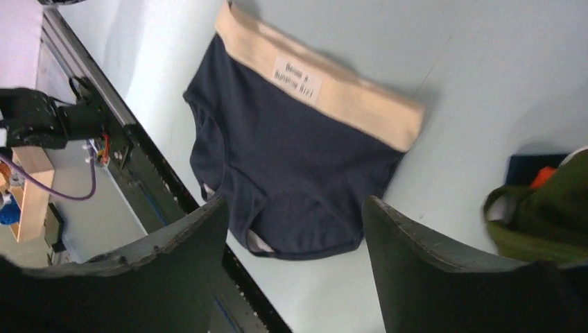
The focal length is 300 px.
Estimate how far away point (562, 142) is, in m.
0.203
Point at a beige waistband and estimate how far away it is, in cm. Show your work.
Location: (348, 98)
Endpoints: (303, 102), (327, 58)
Apparent size = sqrt((327 - 303)^2 + (102 - 58)^2) = 50 px
True size: about 4.8 cm
Distance from the camera = focal length * true size / apparent size = 300 * 4.8 / 50 = 28.8 cm
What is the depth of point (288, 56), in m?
0.309
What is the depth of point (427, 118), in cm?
24.9
